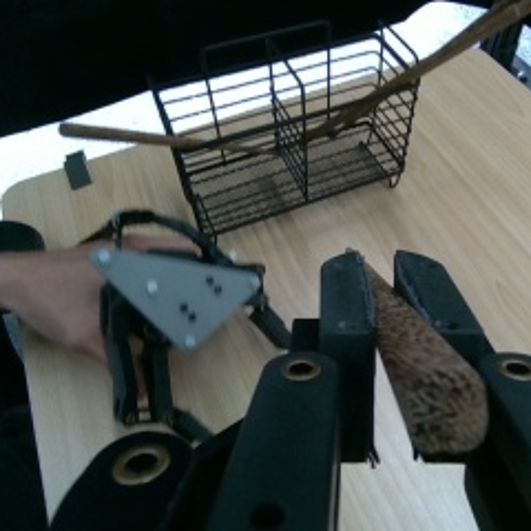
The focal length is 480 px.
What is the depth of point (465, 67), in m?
0.611
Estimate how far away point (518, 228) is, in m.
0.462
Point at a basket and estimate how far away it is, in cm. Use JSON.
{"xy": [275, 167], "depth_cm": 50.0}
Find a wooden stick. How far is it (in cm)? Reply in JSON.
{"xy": [439, 386], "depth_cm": 6.8}
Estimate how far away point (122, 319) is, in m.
0.287
